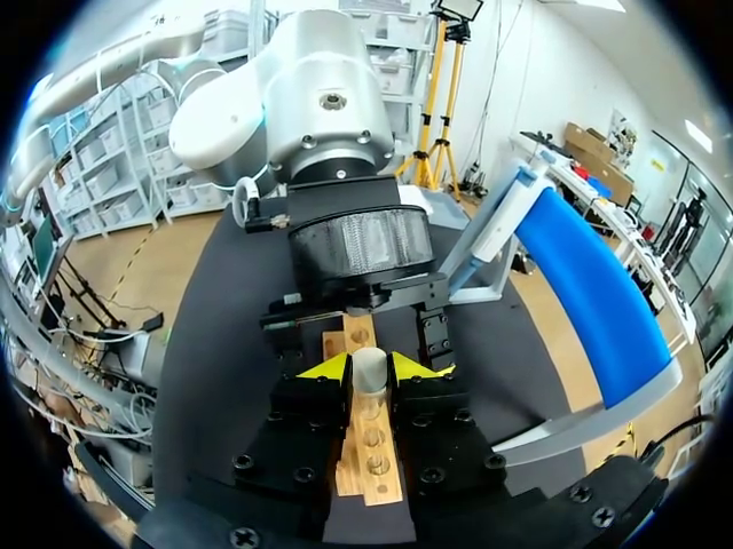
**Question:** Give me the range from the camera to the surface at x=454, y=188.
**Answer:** Approximately 214.8 cm.

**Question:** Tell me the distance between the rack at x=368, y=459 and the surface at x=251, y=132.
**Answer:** Estimated: 32.1 cm.

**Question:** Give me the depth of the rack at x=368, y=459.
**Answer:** The depth is 17.5 cm.

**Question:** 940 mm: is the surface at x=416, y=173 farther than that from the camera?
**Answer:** Yes.

